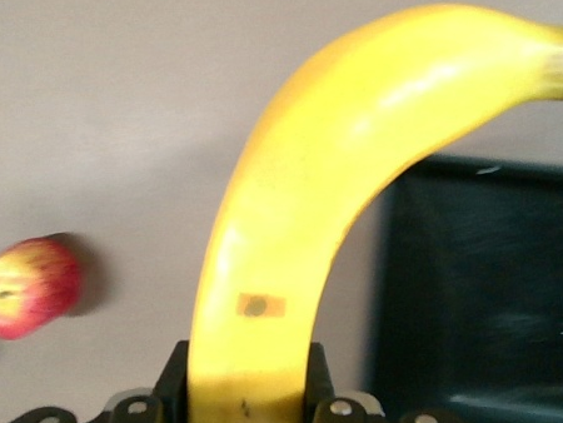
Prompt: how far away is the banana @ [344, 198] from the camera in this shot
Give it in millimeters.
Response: 116 millimeters

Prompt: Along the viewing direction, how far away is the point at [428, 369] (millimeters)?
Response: 377 millimeters

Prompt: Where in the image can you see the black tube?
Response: Black tube not found

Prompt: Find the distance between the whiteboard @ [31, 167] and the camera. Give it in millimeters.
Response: Not in frame

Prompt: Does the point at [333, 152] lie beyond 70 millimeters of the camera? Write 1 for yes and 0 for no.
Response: 1

